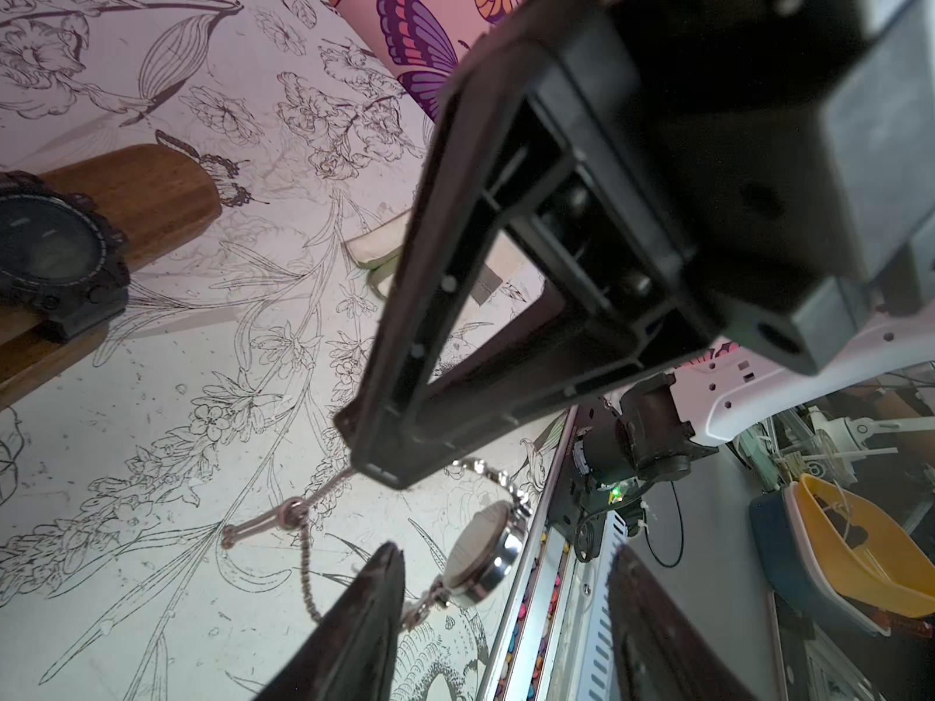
Suppose the picture is rotated 180 degrees. Which side of the gripper would the black watch then be on, left or right?
a) left
b) right
b
After spinning the image a half circle, would the black watch lie right or left of centre?
a) left
b) right
b
